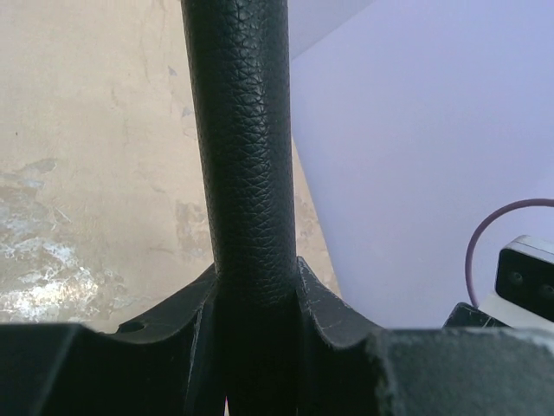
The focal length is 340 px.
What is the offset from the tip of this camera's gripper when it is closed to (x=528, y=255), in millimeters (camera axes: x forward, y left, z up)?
(59, -161, -3)

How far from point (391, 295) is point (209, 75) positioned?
0.717m

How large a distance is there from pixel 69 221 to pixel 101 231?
32 millimetres

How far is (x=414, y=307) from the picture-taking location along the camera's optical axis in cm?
69.3

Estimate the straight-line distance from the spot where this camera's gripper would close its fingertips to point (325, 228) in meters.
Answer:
0.670

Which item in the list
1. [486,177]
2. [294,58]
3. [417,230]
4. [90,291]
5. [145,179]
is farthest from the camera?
[294,58]

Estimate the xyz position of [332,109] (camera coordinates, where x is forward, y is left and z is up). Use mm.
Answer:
(809, -120, 242)

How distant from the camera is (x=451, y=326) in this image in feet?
0.706

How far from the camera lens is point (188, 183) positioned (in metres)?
0.479

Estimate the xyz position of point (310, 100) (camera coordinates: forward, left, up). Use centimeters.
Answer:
(84.4, -6.9, 27.7)

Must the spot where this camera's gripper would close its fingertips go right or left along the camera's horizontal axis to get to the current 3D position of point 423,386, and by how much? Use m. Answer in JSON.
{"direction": "right", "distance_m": 0.021}

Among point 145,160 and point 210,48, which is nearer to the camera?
point 210,48

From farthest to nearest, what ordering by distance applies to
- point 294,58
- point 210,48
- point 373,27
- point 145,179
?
point 294,58 → point 373,27 → point 145,179 → point 210,48

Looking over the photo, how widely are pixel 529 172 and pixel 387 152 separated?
260 mm

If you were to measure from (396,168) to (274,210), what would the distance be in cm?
68.1

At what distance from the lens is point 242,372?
4.05 inches

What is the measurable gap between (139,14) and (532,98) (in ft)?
2.219

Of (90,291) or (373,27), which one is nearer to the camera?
(90,291)

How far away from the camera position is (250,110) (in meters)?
0.083

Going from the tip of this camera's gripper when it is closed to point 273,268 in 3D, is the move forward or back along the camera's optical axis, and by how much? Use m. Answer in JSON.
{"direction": "back", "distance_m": 0.051}

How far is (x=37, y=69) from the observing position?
14.09 inches

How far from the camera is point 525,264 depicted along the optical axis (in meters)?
0.210

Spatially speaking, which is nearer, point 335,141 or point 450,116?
point 450,116

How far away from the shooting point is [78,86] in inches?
15.39

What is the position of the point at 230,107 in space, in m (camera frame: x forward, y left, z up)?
(0.083, 0.013, 0.025)

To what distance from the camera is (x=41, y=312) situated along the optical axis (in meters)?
0.287
